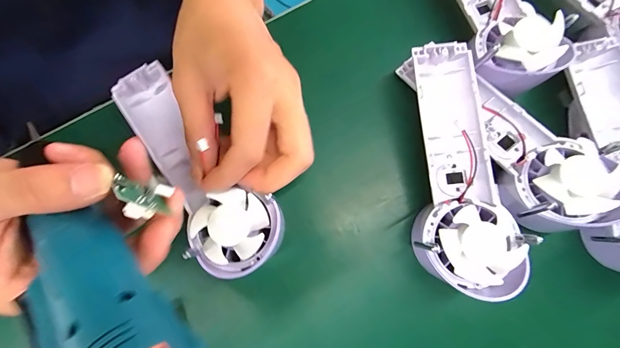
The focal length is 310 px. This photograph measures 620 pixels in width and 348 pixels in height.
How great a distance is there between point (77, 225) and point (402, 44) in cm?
34.1

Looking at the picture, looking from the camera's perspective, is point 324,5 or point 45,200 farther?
point 324,5

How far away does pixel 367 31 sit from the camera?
38.2 cm

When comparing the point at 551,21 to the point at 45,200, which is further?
the point at 551,21

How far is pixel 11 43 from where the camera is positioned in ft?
0.820

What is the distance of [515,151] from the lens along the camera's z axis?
0.235m

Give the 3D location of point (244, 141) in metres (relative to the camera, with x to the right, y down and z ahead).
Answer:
(-0.037, -0.018, 0.175)

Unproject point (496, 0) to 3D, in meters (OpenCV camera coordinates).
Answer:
(0.150, -0.140, 0.251)

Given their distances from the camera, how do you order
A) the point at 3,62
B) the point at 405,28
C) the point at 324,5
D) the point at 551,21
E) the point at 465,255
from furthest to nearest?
1. the point at 324,5
2. the point at 405,28
3. the point at 3,62
4. the point at 551,21
5. the point at 465,255

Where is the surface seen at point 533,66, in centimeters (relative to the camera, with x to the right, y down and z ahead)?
(16.3, -7.8, 22.8)

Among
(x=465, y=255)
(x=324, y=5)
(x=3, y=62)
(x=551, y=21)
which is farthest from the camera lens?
(x=324, y=5)

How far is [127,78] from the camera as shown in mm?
240

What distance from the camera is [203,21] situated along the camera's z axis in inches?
7.52

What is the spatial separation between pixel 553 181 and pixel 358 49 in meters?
0.271

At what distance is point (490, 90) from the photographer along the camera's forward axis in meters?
0.243

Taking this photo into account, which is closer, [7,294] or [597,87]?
[7,294]

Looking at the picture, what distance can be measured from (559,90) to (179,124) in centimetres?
31.3

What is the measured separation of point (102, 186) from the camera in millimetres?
142

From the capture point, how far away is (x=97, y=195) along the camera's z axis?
14.2 centimetres

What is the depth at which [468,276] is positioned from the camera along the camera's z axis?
199mm

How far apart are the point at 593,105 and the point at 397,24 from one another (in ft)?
0.643

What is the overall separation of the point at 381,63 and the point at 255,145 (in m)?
0.267

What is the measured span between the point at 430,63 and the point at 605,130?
0.474ft
